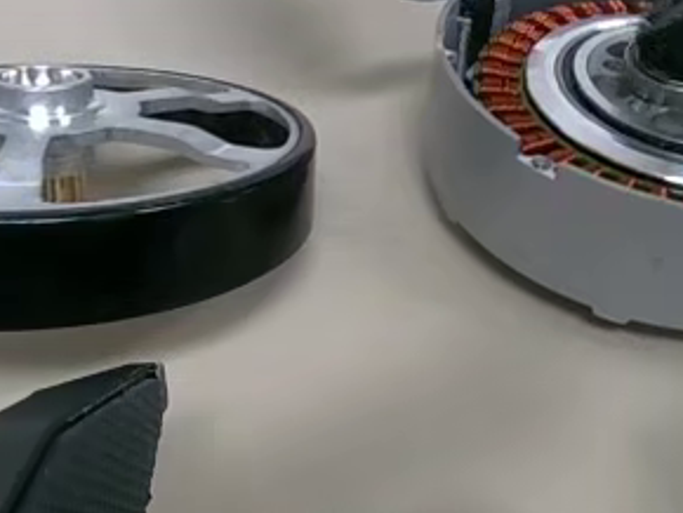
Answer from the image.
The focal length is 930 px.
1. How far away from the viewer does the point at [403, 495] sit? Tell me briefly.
Estimated at 12.7 centimeters.
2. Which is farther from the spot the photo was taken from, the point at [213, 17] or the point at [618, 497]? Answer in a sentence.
The point at [213, 17] sits farther back.
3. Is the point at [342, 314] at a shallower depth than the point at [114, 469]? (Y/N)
N
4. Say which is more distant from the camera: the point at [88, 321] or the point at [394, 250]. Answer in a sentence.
My answer is the point at [394, 250].
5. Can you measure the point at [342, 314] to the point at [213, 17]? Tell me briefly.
About 10.0 centimeters, straight-line.
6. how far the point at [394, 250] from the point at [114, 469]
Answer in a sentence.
I'd say 9.1 centimeters.
